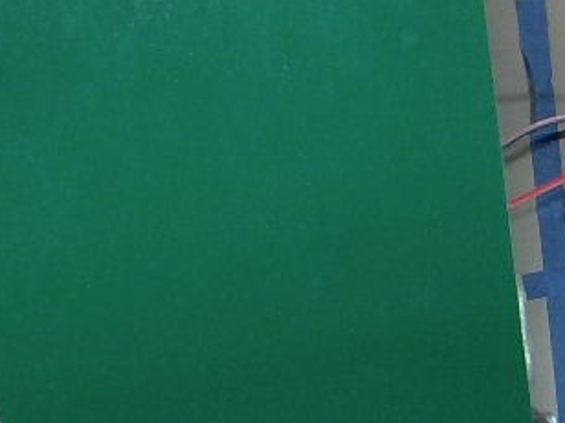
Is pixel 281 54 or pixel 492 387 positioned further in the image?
pixel 492 387

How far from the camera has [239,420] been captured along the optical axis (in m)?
0.239

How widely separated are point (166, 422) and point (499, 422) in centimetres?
9.3

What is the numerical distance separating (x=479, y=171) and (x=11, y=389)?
0.140 meters

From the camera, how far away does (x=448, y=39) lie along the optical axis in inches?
8.92

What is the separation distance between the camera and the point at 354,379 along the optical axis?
0.789ft

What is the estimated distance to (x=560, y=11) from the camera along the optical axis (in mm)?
303

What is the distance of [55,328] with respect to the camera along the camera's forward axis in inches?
8.99

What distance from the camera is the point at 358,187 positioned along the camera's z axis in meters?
0.232

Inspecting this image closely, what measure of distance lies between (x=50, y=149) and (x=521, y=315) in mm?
136

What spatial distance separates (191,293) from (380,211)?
0.182 ft

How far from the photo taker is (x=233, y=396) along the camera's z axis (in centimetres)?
23.8

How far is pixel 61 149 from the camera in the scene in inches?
8.69

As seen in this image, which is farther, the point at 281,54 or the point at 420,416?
the point at 420,416

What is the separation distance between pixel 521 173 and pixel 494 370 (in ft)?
0.304

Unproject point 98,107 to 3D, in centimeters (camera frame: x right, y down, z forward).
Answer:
(-4.8, -2.7, 22.0)

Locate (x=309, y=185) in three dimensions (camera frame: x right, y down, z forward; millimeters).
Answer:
(7, -7, 230)

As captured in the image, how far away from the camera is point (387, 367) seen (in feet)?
0.790

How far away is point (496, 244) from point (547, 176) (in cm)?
8.6

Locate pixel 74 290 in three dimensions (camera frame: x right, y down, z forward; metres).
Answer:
(-0.056, 0.021, 0.227)
